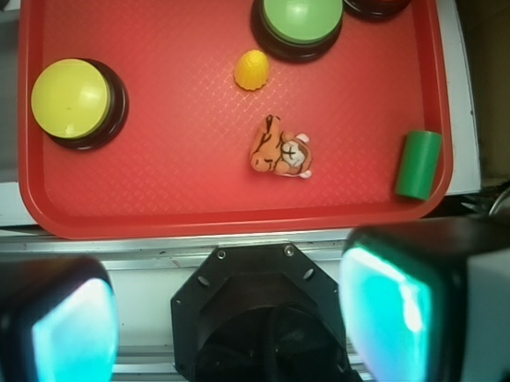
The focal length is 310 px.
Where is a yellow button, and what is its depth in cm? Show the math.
Location: (70, 91)
Edges: (71, 59), (71, 138)
Size in pixels = 138 − 59 = 79 px
True size ≈ 6.9 cm
Distance = focal length × true size / size in pixels = 310 × 6.9 / 79 = 27.1 cm
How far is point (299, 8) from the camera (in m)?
0.256
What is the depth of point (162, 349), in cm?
28.2
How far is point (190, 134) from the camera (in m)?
0.286
